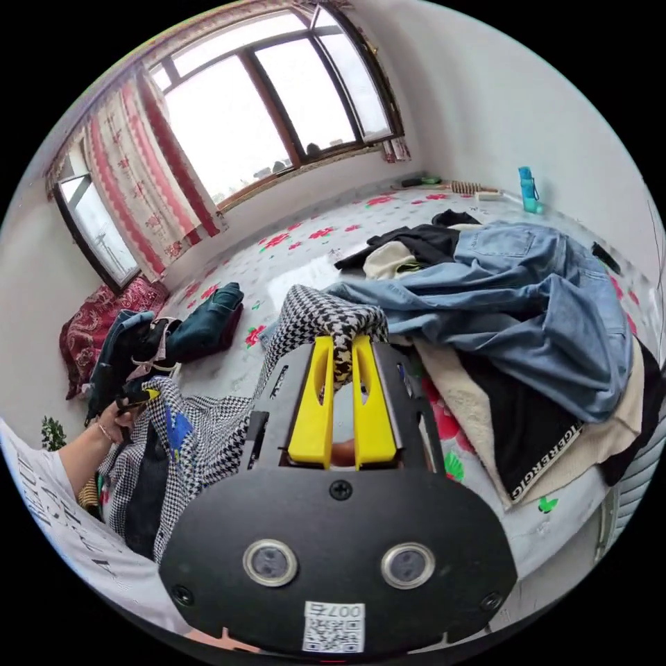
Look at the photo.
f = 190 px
Find the depth of the spot at pixel 393,480.

It's roughly 46 millimetres from the lens.

320 millimetres — is the spot at pixel 362,277 closer than that to the camera? Write 1 for yes and 0 for no.

0

How far from the camera would you say the spot at pixel 227,379 is?

The camera is 450 millimetres from the spot at pixel 227,379.

The spot at pixel 418,363 vs the spot at pixel 293,374, which is nearer the lens?

The spot at pixel 293,374, it seems.

How far into the scene is the spot at pixel 336,291, counting from the camera?

417 millimetres.

From where this photo was taken, how far away is the spot at pixel 275,427?

Estimated at 68 millimetres.

